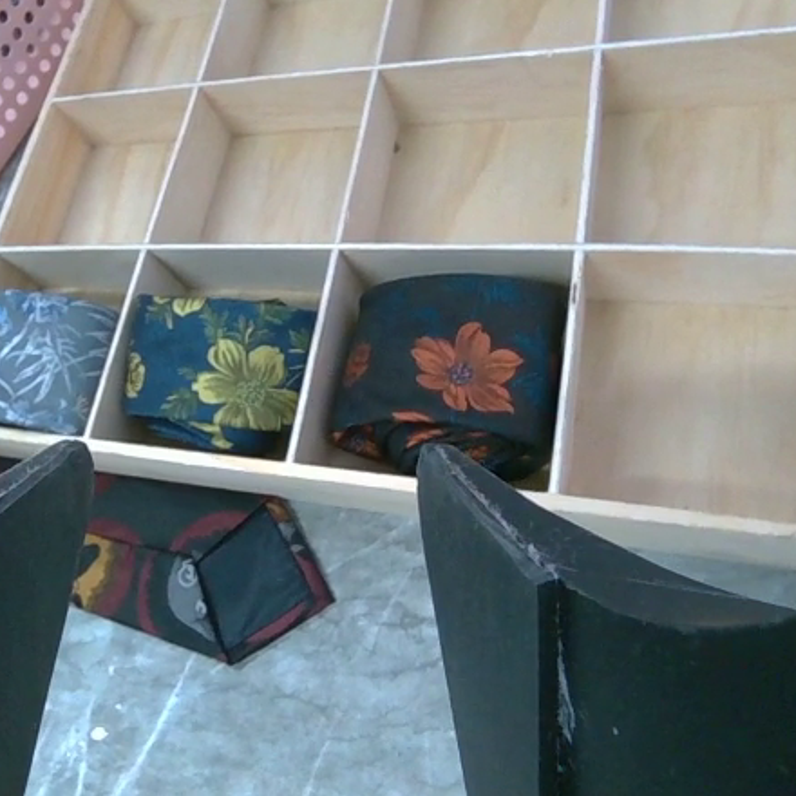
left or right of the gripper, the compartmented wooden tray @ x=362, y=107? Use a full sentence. To line up with the compartmented wooden tray @ x=362, y=107, the gripper must shift right.
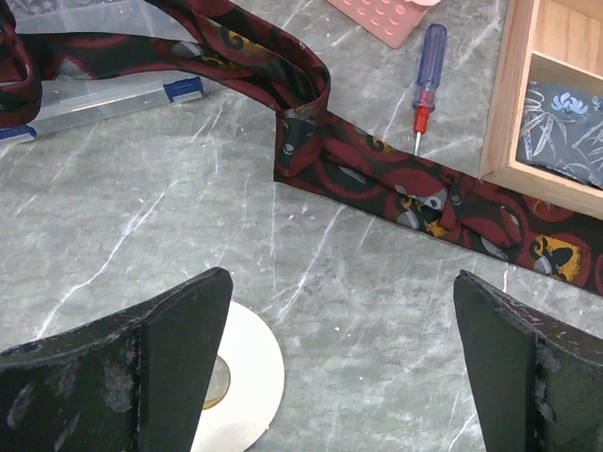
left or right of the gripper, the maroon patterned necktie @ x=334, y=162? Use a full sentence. To line up with the maroon patterned necktie @ x=334, y=162, the gripper must shift left.
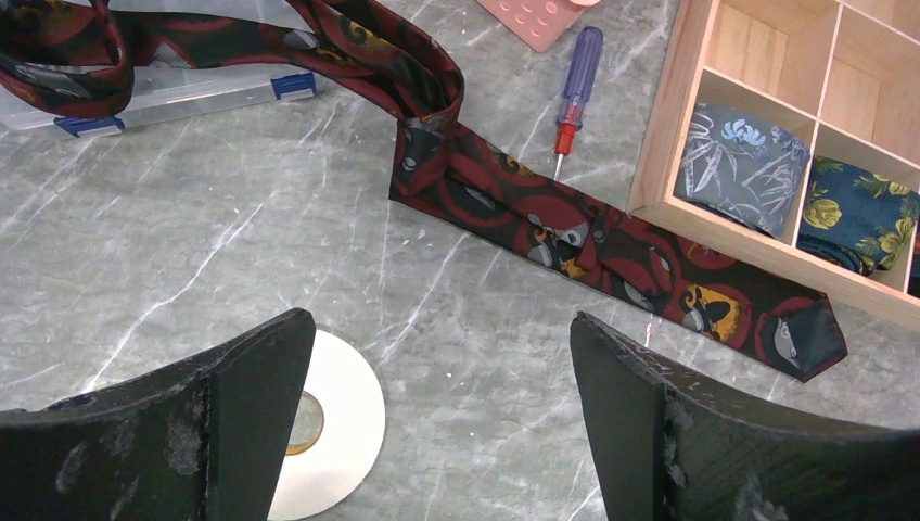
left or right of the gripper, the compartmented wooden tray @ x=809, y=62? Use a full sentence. To line up with the compartmented wooden tray @ x=809, y=62, the gripper must shift right.
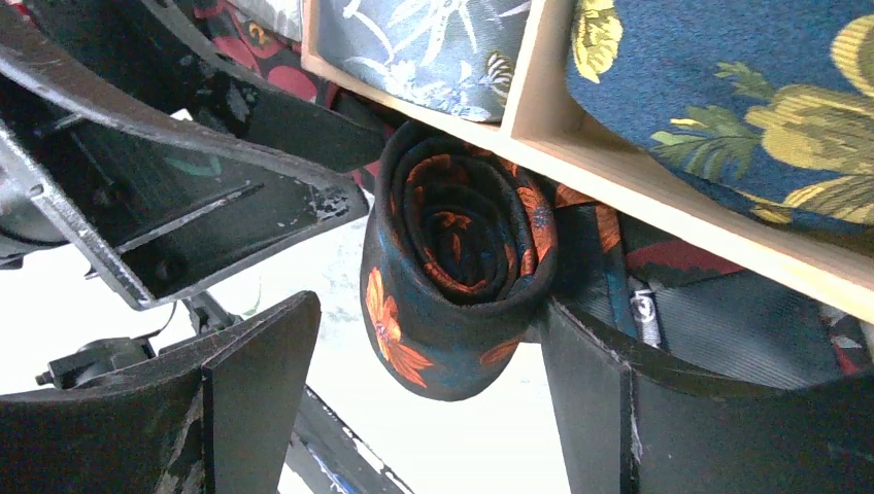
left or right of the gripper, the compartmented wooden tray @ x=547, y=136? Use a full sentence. To line up with the compartmented wooden tray @ x=547, y=136, the gripper must shift right.
